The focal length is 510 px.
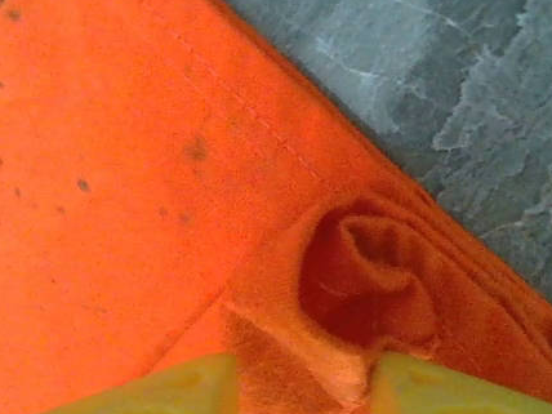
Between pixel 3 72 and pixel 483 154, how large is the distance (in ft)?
0.390

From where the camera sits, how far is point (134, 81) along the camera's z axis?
0.383 ft

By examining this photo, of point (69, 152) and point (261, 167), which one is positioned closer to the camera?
point (261, 167)

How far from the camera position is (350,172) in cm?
10.0

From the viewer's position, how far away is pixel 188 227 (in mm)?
123

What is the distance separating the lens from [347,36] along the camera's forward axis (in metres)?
0.095

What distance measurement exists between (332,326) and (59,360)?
10.3 centimetres

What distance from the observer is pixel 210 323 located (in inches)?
5.03

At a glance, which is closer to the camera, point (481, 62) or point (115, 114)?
point (481, 62)

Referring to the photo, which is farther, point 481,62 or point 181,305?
point 181,305

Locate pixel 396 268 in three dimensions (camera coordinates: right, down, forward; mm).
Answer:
(23, 12, 95)

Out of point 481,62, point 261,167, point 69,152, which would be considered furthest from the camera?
point 69,152

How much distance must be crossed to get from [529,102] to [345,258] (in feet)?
0.142

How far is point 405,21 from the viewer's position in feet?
0.294

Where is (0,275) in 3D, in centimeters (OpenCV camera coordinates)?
(-8.3, 2.1, 15.8)

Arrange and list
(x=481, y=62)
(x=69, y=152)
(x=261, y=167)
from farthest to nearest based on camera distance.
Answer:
(x=69, y=152), (x=261, y=167), (x=481, y=62)

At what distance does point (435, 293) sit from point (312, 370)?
27 mm

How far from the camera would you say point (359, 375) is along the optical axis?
0.088m

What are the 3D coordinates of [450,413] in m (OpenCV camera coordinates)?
(0.025, 0.029, 0.070)

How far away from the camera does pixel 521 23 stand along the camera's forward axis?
0.270ft

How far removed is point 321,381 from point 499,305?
36 mm

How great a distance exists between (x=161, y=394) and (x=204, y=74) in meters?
0.065

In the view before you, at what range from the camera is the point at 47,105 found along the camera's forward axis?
0.425 ft
